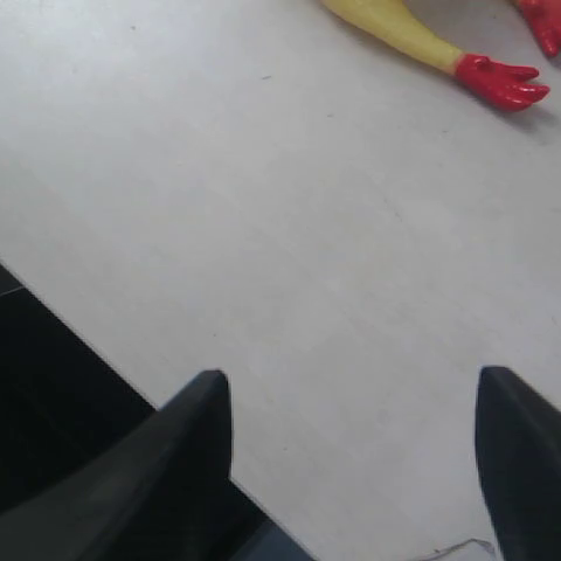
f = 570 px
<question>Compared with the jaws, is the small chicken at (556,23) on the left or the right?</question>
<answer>right</answer>
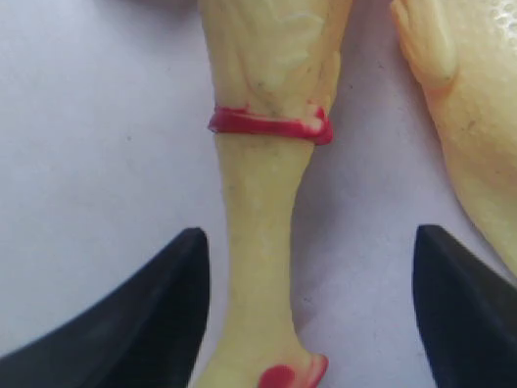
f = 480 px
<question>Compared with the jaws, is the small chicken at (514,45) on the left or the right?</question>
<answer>right</answer>
